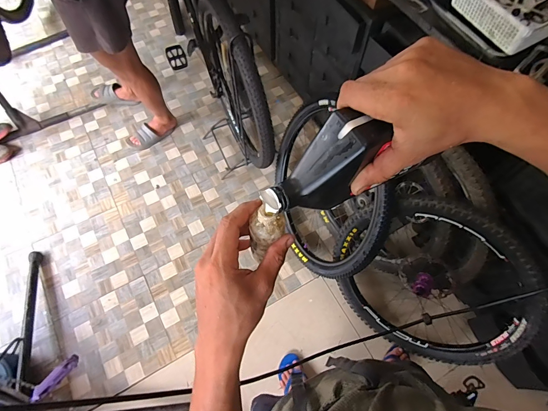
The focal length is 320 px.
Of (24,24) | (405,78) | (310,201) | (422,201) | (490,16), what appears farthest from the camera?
(24,24)

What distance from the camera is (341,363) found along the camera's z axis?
1.958 ft

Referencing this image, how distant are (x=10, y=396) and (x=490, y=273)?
1.318m

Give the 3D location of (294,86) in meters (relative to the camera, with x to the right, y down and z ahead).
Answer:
(0.132, -0.739, 2.011)

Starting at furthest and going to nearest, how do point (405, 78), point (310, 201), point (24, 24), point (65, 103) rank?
1. point (24, 24)
2. point (65, 103)
3. point (310, 201)
4. point (405, 78)

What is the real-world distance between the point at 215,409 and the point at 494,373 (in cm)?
139.9

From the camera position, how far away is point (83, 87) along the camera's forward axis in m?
1.969

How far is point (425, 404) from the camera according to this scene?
34.9cm

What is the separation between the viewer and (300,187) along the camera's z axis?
309 mm

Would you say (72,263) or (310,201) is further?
(72,263)

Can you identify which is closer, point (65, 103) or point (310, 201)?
point (310, 201)

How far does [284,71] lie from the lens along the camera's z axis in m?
2.024

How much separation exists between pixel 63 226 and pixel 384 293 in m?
1.525

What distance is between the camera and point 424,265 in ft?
3.800

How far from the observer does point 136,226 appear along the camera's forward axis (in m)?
1.593

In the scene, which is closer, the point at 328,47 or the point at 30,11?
the point at 328,47

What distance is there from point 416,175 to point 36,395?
4.185 ft

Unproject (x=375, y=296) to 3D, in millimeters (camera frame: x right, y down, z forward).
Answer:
(461, 410, 1449)

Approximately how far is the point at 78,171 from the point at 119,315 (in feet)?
2.609

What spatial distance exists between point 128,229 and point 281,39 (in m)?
1.345

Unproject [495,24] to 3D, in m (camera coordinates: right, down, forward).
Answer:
(0.544, -0.442, 0.772)

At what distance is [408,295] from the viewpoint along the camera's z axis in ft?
4.196

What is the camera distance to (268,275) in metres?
0.336
